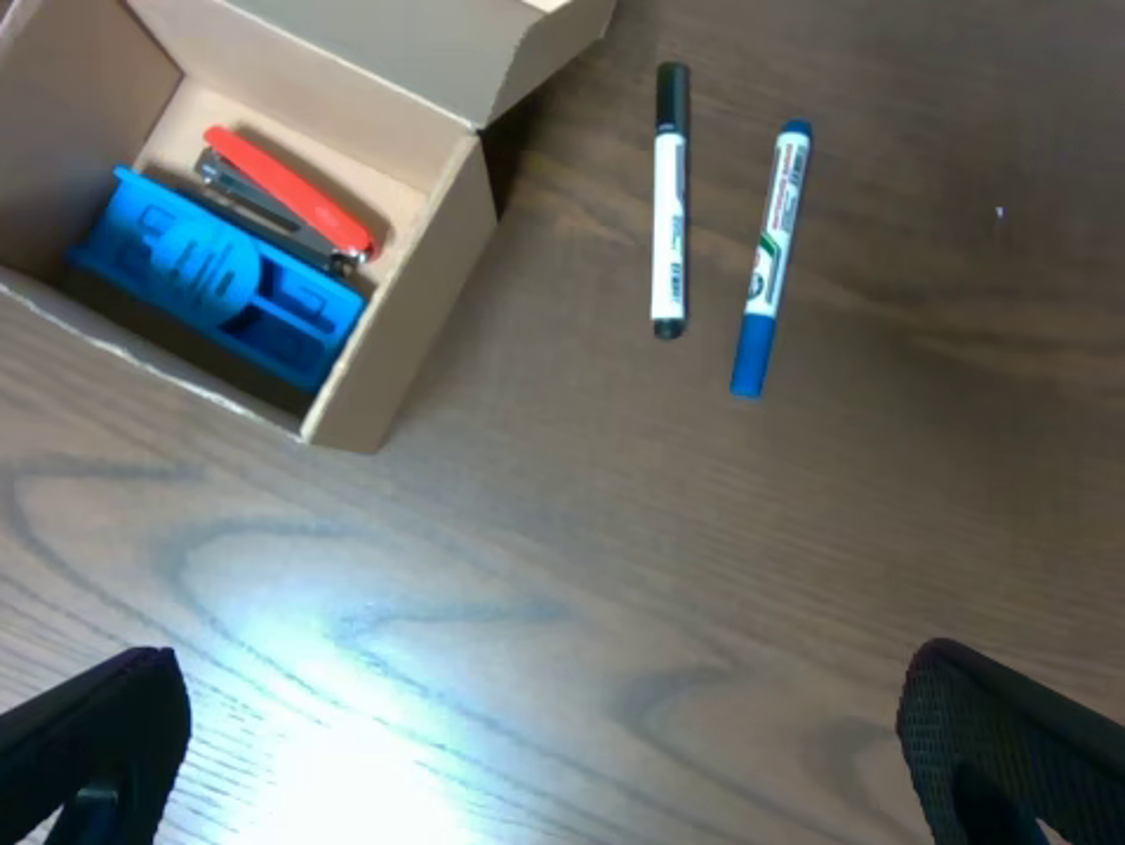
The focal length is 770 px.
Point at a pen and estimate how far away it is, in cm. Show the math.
Location: (669, 257)
Edge pixels: (668, 337), (670, 64)
Apparent size = √((670 − 668)² + (337 − 64)²) = 273 px
Actual size ≈ 14.1 cm
Distance = focal length × actual size ÷ apparent size = 770 × 14.1 ÷ 273 = 39.8 cm
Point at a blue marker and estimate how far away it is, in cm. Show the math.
Location: (794, 142)
Edge pixels: (746, 396), (799, 121)
Apparent size = √((799 − 746)² + (396 − 121)²) = 280 px
Actual size ≈ 13.9 cm
Distance = focal length × actual size ÷ apparent size = 770 × 13.9 ÷ 280 = 38.2 cm
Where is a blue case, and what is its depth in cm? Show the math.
Location: (161, 248)
Edge pixels: (192, 323), (243, 233)
Apparent size = √((243 − 192)² + (323 − 233)²) = 103 px
Actual size ≈ 4.9 cm
Distance = focal length × actual size ÷ apparent size = 770 × 4.9 ÷ 103 = 36.6 cm
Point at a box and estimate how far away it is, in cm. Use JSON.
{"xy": [365, 83], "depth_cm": 29.6}
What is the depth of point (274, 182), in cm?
36.9
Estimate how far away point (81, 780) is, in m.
0.076
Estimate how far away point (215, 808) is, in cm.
36.3
